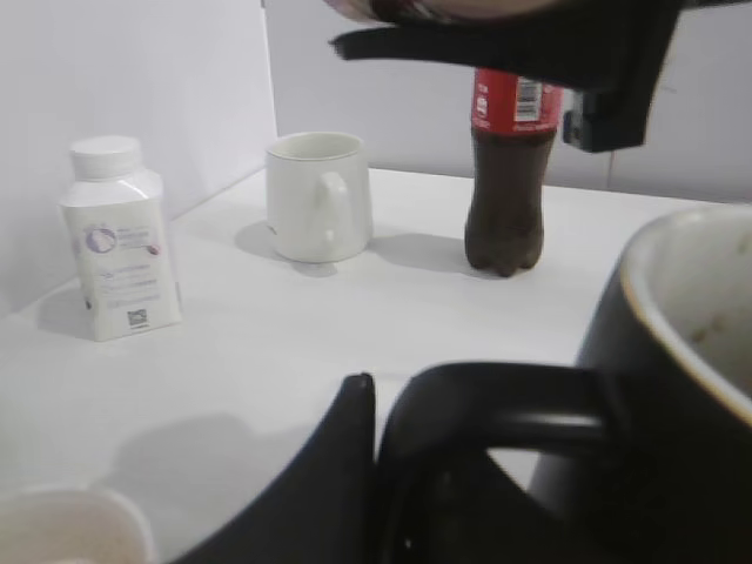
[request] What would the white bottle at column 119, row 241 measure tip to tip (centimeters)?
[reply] 12.9
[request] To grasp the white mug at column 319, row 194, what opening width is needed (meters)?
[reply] 0.086
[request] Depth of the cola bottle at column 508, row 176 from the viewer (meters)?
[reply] 0.425
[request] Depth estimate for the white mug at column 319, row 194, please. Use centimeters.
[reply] 44.8
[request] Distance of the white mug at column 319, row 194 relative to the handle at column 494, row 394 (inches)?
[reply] 15.1
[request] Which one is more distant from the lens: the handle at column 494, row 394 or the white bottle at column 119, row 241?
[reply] white bottle
